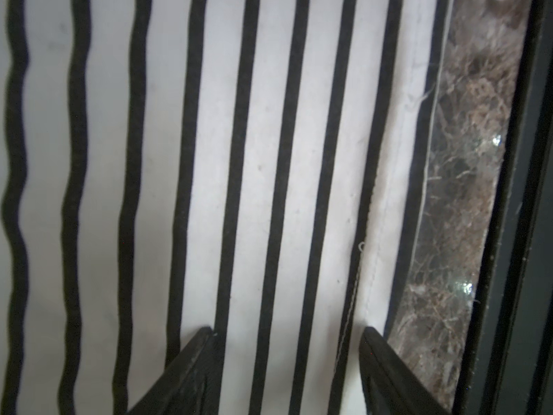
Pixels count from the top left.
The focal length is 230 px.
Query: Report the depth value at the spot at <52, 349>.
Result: 3.7 in.
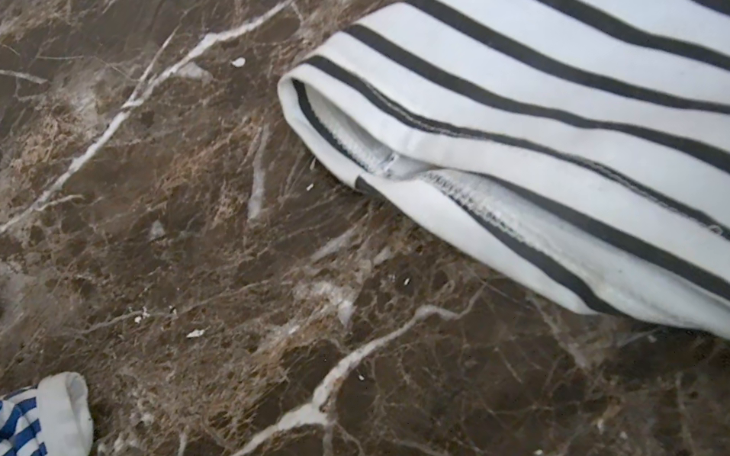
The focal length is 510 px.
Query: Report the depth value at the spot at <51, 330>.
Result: 8.0 in.
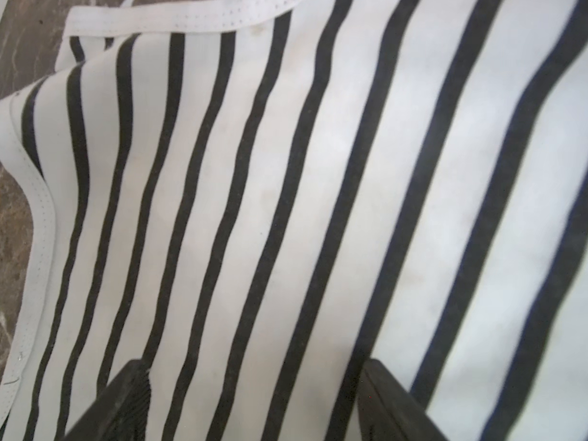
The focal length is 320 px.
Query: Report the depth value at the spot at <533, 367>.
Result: 3.7 in.
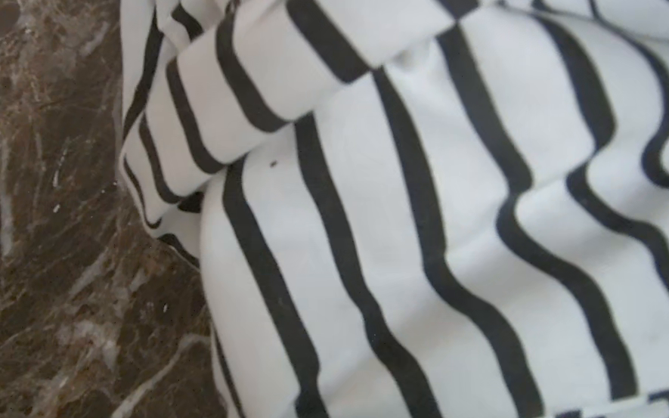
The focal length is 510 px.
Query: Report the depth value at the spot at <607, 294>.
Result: 4.6 in.
